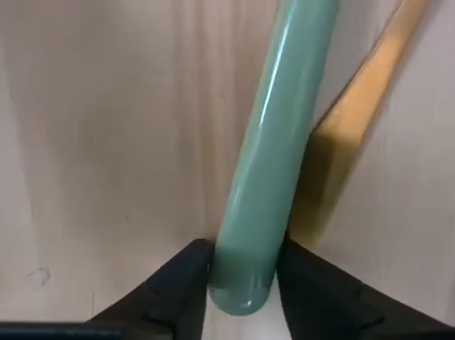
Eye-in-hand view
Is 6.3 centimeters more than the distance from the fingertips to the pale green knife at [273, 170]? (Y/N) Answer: Y.
